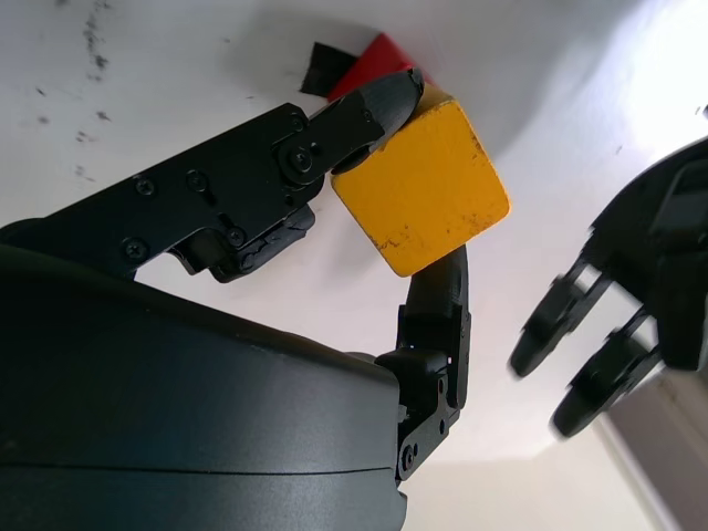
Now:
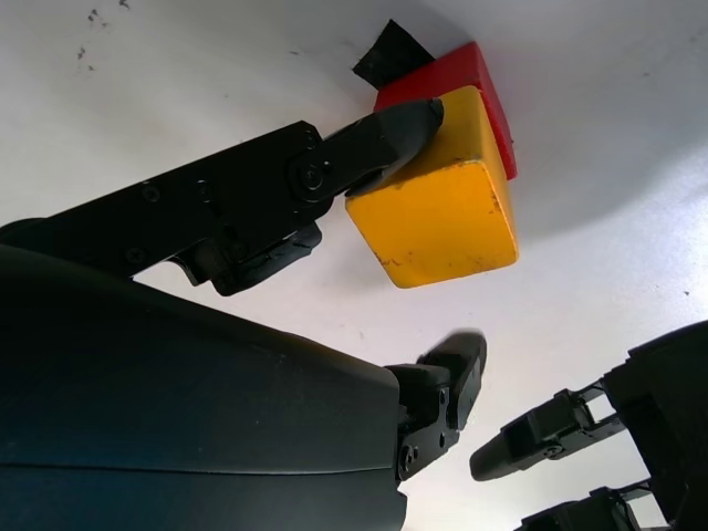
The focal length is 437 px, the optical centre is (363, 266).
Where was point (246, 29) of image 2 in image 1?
[207, 94]
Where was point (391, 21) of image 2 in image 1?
[315, 43]
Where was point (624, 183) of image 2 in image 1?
[535, 87]
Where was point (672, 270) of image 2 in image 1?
[600, 138]
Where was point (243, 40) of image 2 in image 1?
[208, 103]
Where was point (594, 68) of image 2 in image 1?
[476, 14]
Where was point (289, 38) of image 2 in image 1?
[243, 87]
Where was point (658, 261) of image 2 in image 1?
[588, 136]
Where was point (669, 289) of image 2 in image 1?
[606, 154]
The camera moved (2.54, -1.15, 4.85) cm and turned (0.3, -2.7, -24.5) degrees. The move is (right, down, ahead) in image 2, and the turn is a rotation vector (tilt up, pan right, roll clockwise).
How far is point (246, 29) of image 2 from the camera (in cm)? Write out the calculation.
In image 1: (207, 94)
Lens distortion: small
Corrected for the turn = (207, 94) rotated by (-0.3, 2.7, 24.5) degrees = (313, 54)
Disparity in x = 313 - 246 = 67 px
Pixels from centre = 313 - 363 = -50 px
Depth = (focal length × move right - pixels from centre × move ahead) / disparity = (437 × 2.54 - (-50) × 4.85) / 67 = (1109.98 - (-242.5)) / 67 = 1352.48 / 67 = 20.2 cm
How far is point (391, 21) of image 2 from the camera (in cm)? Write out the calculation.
In image 1: (315, 43)
Lens distortion: small
Corrected for the turn = (315, 43) rotated by (-0.3, 2.7, 24.5) degrees = (431, 50)
Disparity in x = 431 - 391 = 40 px
Pixels from centre = 431 - 363 = 68 px
Depth = (focal length × move right - pixels from centre × move ahead) / disparity = (437 × 2.54 - 68 × 4.85) / 40 = (1109.98 - 329.8) / 40 = 780.18 / 40 = 19.5 cm
